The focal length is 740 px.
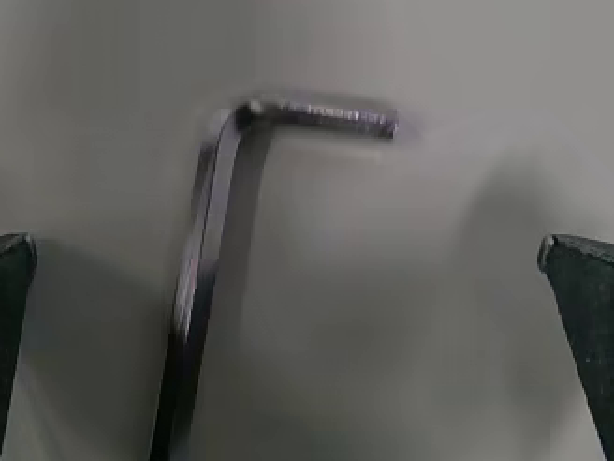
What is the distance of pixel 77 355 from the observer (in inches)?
3.87

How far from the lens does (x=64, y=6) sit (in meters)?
0.10

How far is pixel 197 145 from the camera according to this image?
0.10 metres

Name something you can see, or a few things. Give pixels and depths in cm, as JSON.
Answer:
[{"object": "loose hex key", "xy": [201, 255], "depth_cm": 10.3}]

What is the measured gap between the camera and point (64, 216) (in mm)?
99

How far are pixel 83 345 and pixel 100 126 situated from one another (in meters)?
0.03

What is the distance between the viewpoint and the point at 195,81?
105mm

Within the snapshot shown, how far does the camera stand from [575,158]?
0.12 m

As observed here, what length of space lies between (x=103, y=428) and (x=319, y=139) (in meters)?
0.05

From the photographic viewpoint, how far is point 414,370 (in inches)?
4.33

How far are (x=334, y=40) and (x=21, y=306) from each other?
5.9cm

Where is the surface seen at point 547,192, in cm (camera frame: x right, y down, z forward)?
(3.5, -0.6, 11.8)

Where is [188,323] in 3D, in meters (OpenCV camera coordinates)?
(-0.016, 0.013, 0.102)

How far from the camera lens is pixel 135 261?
0.10 metres
